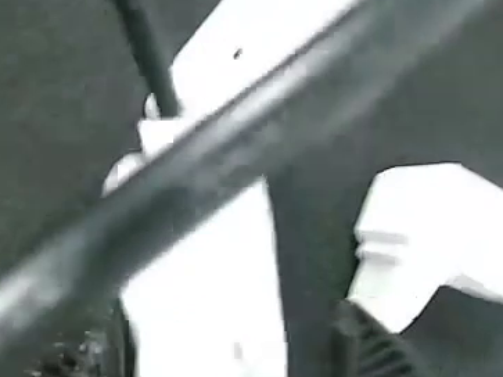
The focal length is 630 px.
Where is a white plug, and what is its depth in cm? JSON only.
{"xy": [437, 226], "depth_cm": 14.8}
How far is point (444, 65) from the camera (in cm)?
17.9
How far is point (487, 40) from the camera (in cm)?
18.4
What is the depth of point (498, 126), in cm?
18.5
